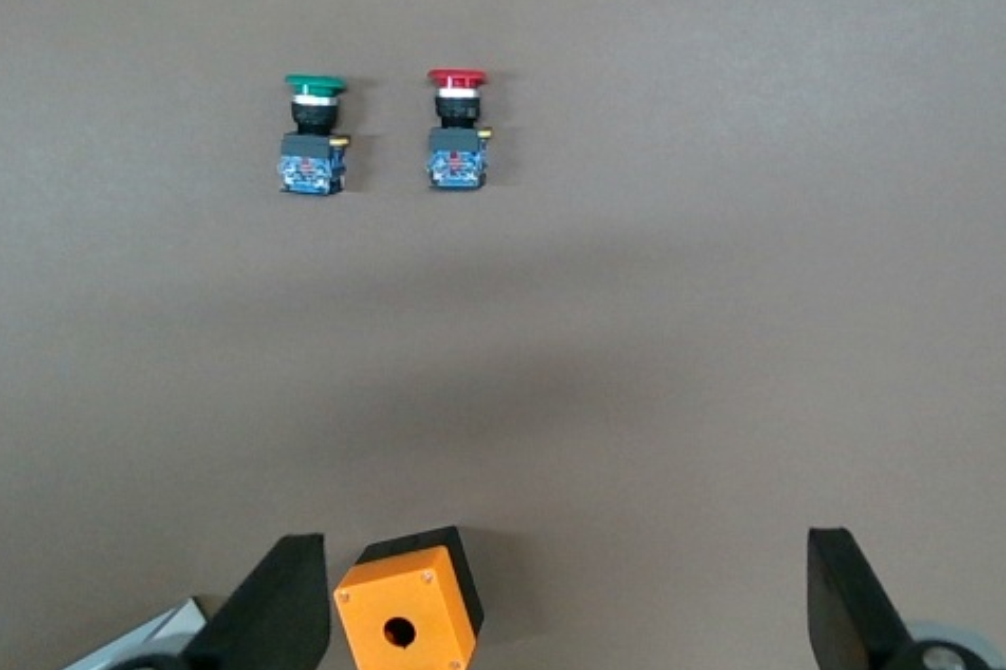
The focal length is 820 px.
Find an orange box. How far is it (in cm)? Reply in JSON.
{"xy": [408, 603], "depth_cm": 54.1}
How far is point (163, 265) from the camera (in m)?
0.583
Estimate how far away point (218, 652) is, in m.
0.113
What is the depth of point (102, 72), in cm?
56.6
